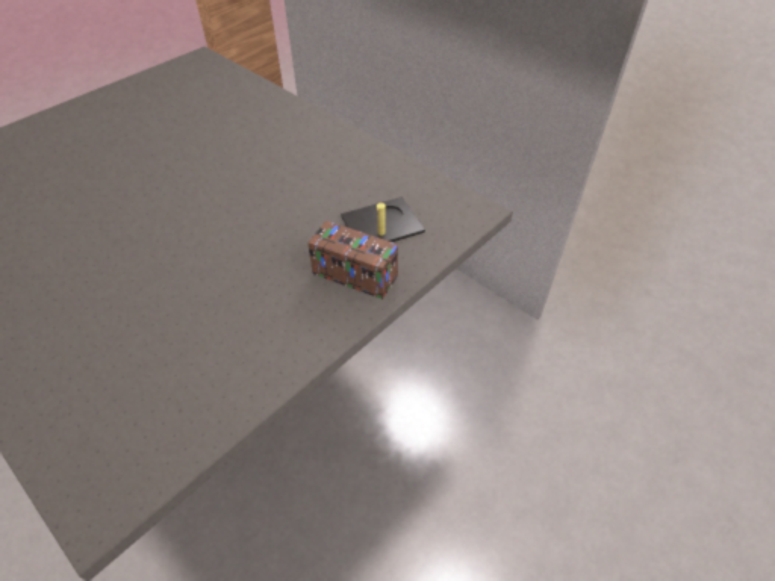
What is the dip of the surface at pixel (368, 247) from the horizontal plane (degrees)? 0
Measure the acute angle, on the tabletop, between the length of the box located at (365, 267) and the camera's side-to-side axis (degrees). 26
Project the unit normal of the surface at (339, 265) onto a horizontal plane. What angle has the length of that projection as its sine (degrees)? 90
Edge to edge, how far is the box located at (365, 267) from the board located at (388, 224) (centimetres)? 2.6
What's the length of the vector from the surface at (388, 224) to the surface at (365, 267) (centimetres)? 18.1
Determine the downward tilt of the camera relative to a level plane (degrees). 49
